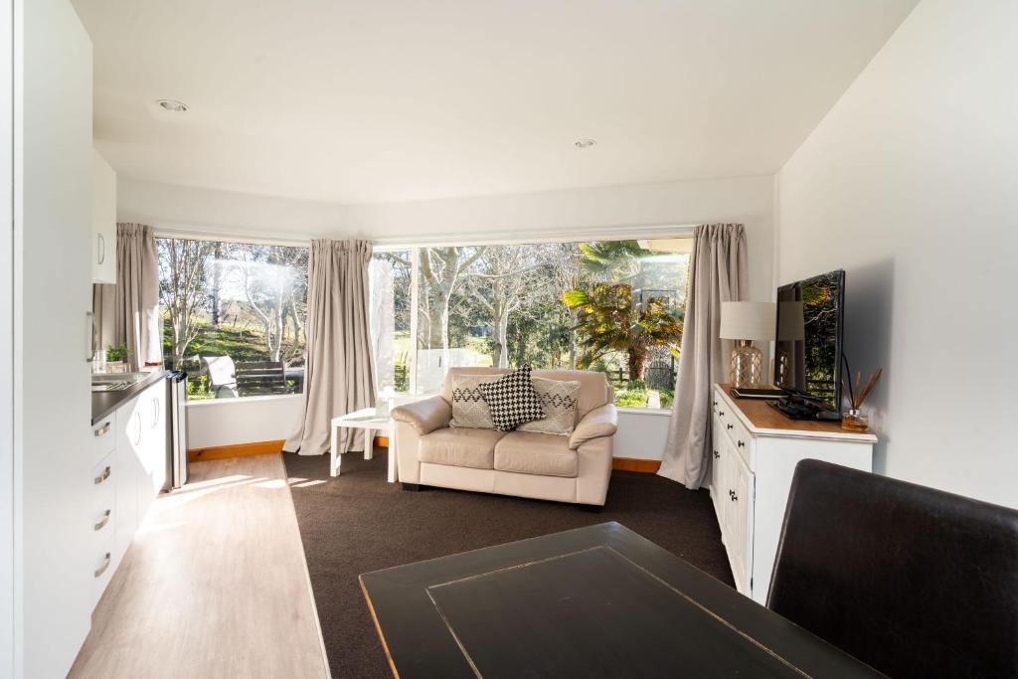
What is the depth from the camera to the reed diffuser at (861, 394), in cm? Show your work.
Edge pixels: (876, 368), (861, 431)
True size across the view ≈ 26.6 cm
Size in the image = √((876 - 861)² + (431 - 368)²) = 65 px
Focal length ≈ 530 px
Distance from the camera = focal length · true size / size in the image = 530 · 26.6 / 65 = 216.9 cm
